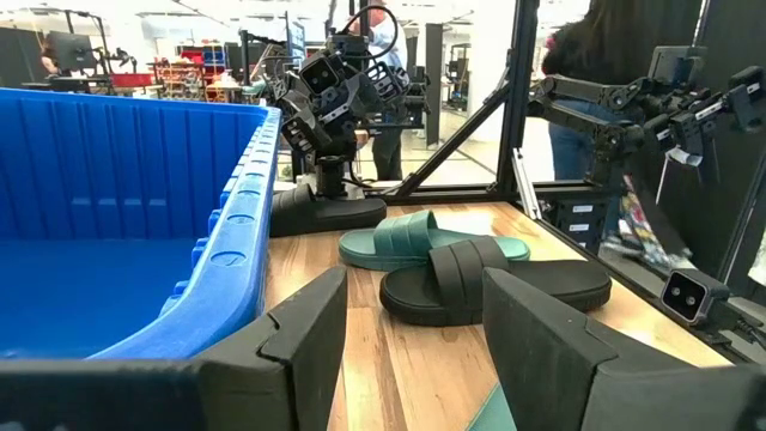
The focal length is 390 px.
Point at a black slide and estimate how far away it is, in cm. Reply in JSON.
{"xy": [432, 295], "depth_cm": 41.6}
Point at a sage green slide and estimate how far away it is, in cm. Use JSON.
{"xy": [389, 247], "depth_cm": 50.2}
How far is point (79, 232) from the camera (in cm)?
54.5
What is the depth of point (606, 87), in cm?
81.1
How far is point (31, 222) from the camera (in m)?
0.529
